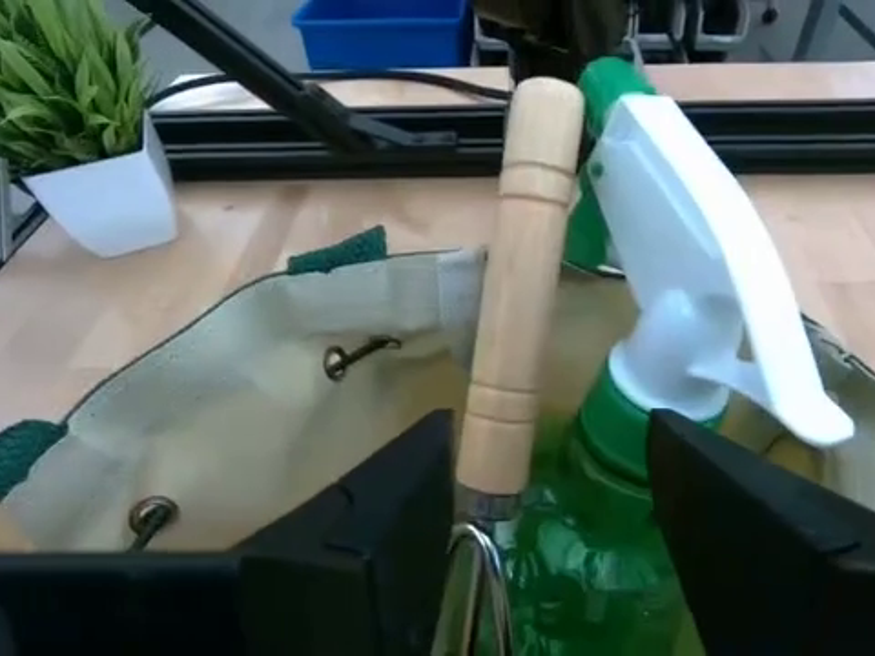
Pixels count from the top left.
[request] Rebuilding this photo as paper cutout layers, should the potted plant be placed in front of the wooden handle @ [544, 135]?
[reply] no
[request] Looking from the camera, where would a wedge on the potted plant stop it from drifting sideways into the wooden handle, left or right?
[reply] right
[request] Would it be wrong to say the potted plant is in the left half of the picture?
[reply] no
